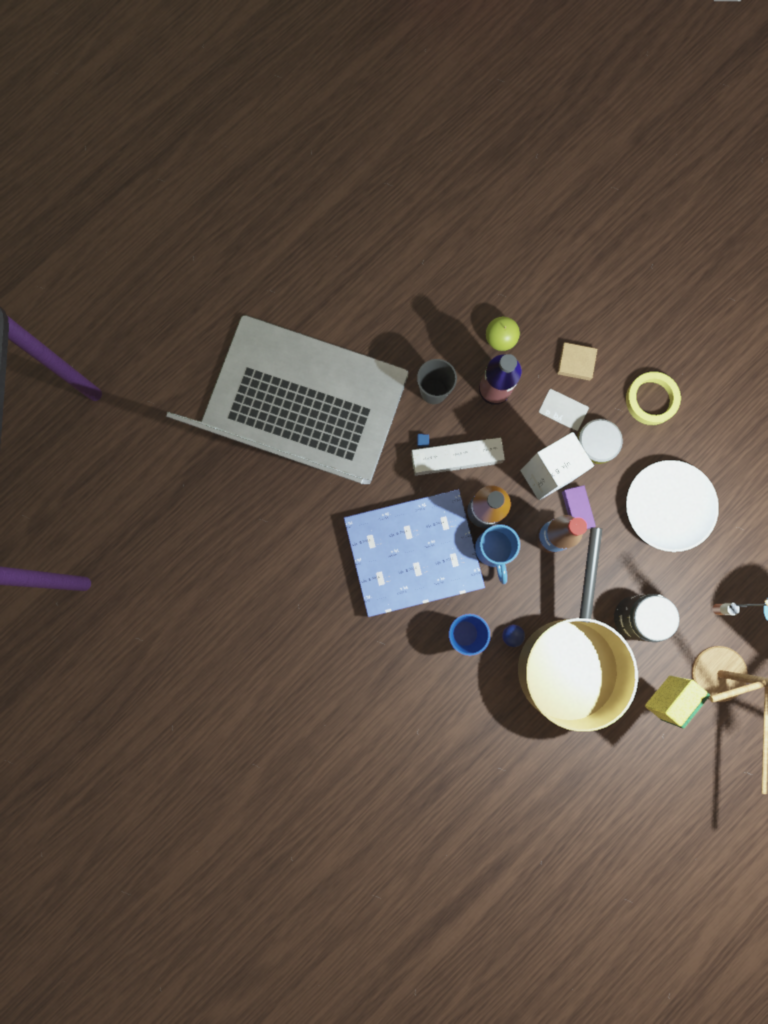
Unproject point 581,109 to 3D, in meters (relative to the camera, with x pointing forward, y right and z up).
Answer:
(1.761, 0.416, 0.847)

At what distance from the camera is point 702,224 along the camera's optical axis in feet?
5.683

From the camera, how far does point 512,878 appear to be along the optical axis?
1576 mm

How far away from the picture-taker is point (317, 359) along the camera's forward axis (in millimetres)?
1682

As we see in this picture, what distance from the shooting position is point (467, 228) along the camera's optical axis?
5.672 feet

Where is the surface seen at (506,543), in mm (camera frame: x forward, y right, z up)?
(1647, 241, -62)

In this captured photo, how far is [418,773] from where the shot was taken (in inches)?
62.92

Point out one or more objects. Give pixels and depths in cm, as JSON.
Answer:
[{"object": "box", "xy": [577, 361], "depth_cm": 167.4}, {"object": "bowl", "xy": [672, 506], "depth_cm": 165.8}]

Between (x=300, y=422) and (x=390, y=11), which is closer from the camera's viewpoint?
(x=300, y=422)

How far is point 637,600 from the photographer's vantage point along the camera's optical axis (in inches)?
60.19

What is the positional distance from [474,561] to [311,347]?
21.18 inches

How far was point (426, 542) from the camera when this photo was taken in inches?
63.89

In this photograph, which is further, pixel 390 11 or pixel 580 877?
pixel 390 11

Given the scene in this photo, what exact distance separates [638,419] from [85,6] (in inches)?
57.32

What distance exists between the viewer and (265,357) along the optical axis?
168.2 cm

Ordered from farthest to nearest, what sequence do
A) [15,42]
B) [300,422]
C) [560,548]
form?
[15,42]
[300,422]
[560,548]

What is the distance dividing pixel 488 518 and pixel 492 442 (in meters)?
0.188

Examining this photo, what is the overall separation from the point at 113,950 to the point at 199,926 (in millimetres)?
164
